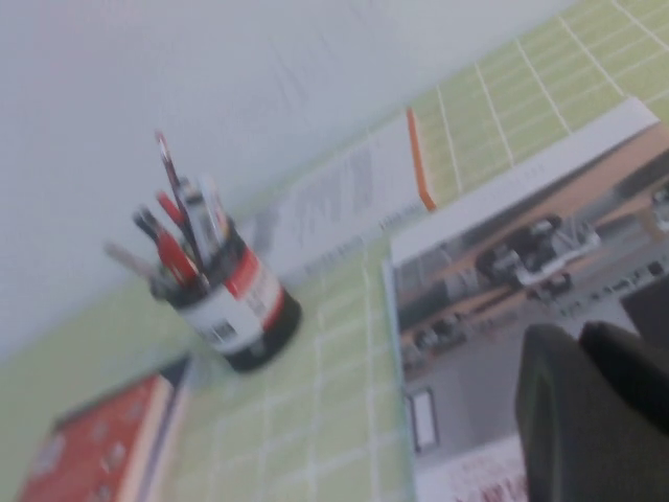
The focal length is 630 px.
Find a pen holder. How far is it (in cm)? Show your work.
Position in the image: (245, 314)
Edge pixels: (202, 337), (269, 269)
Span in pixels = √((269 − 202)² + (337 − 269)²) = 95 px
Actual span ≈ 8.0 cm
Distance = focal length × actual span ÷ span in pixels = 630 × 8.0 ÷ 95 = 53.1 cm
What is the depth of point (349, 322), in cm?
50.2
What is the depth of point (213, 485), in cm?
46.6
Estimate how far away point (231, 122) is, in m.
0.801
